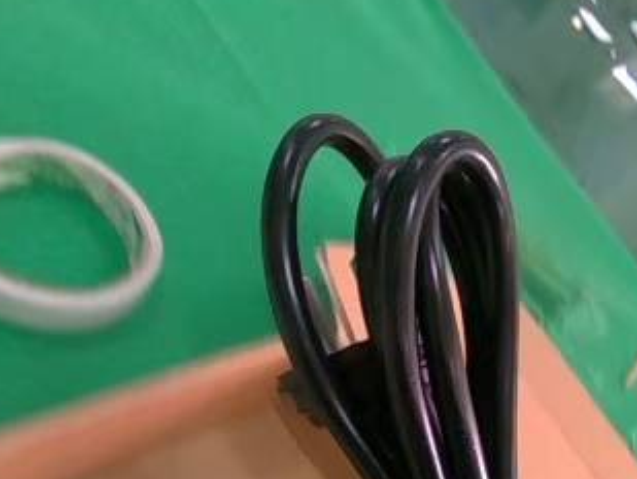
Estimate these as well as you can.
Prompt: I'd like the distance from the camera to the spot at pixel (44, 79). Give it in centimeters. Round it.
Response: Somewhere near 44 centimeters.

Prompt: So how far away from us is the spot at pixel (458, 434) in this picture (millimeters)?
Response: The camera is 123 millimeters from the spot at pixel (458, 434).

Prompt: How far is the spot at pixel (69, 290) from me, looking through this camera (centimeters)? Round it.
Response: Roughly 36 centimeters.

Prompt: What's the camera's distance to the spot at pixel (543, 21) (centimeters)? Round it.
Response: Looks like 340 centimeters.

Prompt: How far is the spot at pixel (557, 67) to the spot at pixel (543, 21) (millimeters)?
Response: That's roughly 329 millimeters.

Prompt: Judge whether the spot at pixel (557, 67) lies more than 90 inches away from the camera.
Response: Yep

